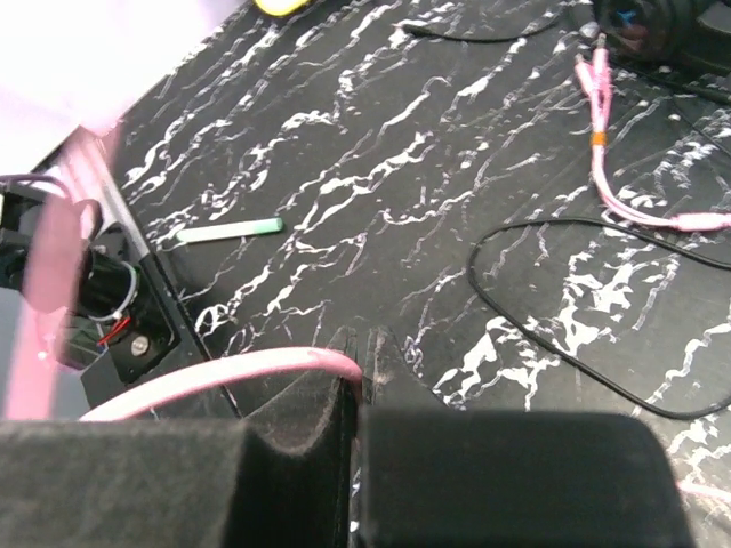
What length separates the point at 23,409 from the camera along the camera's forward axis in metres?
0.528

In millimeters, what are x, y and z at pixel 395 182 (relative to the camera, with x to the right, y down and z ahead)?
(28, -83, 447)

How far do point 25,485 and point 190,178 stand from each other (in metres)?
0.577

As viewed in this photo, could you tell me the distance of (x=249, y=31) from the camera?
0.640 m

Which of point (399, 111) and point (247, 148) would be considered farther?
point (247, 148)

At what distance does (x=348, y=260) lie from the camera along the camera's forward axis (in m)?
0.434

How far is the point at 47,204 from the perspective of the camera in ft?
1.413

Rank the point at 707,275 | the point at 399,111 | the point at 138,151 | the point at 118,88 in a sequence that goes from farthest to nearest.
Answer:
the point at 118,88 → the point at 138,151 → the point at 399,111 → the point at 707,275

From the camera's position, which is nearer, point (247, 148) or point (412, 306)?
point (412, 306)

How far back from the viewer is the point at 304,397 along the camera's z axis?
0.091 m

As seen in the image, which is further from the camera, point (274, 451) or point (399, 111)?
point (399, 111)

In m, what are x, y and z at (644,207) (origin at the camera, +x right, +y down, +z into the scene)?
(0.202, -0.048, 0.346)

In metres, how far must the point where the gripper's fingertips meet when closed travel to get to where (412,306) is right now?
0.245

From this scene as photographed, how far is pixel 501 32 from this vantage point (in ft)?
1.531

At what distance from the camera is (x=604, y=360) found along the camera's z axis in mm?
318

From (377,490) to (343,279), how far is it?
39.9 centimetres

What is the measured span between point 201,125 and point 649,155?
1.581ft

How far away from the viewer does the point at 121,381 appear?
0.485m

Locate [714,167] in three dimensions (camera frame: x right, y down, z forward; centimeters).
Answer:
(24.8, -7.6, 33.7)

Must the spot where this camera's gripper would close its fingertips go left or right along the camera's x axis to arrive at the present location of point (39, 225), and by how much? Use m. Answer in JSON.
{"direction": "left", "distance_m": 0.268}

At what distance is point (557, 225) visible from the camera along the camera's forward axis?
0.368m

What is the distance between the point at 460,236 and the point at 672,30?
20.7 cm

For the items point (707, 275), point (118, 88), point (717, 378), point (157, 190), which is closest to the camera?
point (717, 378)

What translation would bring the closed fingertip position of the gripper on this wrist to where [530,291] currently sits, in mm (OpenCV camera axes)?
(121, -6, 207)

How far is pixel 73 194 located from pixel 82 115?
0.378ft

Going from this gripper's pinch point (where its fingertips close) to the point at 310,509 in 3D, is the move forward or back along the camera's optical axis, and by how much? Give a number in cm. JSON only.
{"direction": "back", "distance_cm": 9.4}

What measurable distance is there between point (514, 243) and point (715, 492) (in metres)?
0.202
